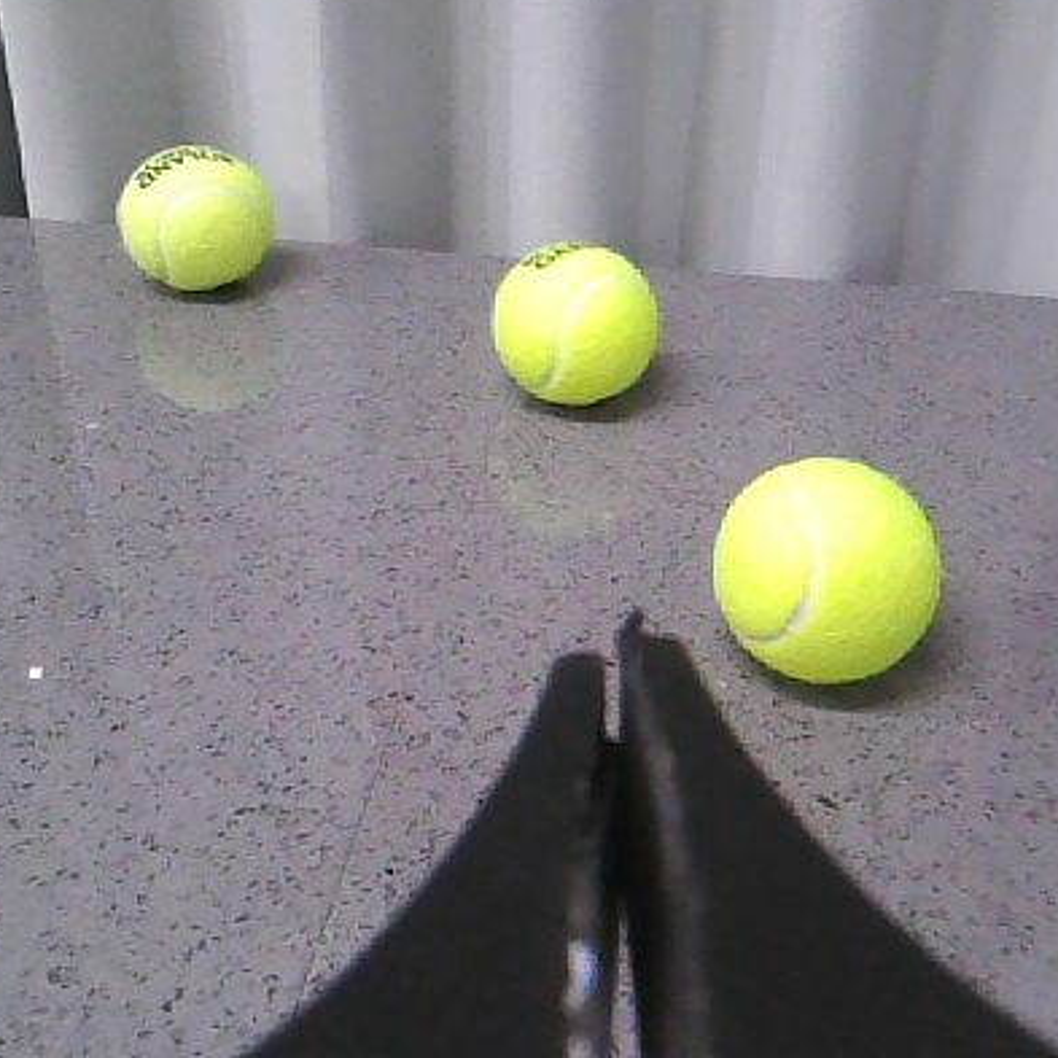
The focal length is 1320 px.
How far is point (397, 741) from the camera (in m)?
0.37
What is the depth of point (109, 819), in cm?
34.2
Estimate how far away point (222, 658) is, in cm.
39.8
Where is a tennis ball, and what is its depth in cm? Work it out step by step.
Location: (825, 547)
Edges: (714, 570), (940, 570)
Apparent span = 940 - 714 = 226 px
Real span ≈ 6.5 cm
Depth = focal length * real span / apparent span = 1320 * 6.5 / 226 = 38.0 cm
